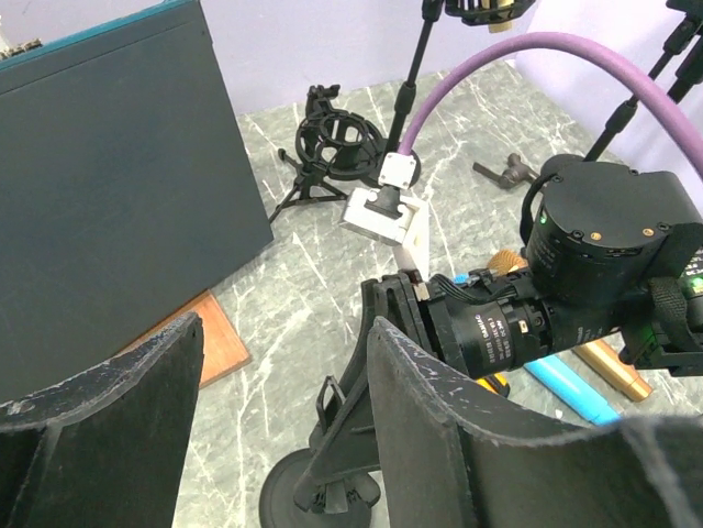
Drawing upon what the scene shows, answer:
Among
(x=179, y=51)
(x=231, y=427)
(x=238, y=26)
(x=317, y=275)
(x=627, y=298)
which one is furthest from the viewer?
(x=238, y=26)

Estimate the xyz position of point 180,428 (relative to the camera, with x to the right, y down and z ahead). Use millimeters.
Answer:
(-43, 41, 115)

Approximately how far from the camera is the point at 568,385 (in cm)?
56.1

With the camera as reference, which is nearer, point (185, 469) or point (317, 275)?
point (185, 469)

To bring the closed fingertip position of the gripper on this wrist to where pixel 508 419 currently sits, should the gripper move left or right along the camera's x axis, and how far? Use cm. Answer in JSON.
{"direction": "right", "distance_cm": 4.4}

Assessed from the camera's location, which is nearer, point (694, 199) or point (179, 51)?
point (179, 51)

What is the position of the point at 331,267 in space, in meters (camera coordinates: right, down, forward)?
(-0.029, 0.005, 0.637)

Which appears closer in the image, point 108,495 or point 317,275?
point 108,495

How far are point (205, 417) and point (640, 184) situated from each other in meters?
0.439

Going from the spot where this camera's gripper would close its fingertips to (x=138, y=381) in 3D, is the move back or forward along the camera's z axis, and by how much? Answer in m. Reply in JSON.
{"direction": "back", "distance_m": 0.062}

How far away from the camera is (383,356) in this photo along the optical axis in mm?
119

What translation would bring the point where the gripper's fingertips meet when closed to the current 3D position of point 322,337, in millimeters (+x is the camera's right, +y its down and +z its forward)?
(-16, 70, 426)

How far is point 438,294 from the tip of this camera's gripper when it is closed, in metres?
0.135

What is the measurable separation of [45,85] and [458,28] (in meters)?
0.759

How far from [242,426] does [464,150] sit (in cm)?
57.8

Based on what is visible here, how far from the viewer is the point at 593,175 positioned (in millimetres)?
244

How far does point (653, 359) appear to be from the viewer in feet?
0.917

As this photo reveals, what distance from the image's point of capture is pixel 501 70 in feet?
3.261

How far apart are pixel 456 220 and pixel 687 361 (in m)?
0.466

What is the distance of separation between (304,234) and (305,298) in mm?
105

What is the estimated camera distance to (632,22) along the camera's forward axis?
0.826 meters

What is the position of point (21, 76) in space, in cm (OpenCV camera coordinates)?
(-26.4, -15.0, 35.3)

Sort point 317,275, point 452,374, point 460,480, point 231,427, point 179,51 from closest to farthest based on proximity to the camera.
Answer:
1. point 460,480
2. point 452,374
3. point 179,51
4. point 231,427
5. point 317,275

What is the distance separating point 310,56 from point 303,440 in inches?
23.90

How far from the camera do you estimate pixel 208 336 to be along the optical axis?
1.758ft

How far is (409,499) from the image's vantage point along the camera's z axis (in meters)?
0.093

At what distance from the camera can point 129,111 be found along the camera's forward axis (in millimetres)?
424
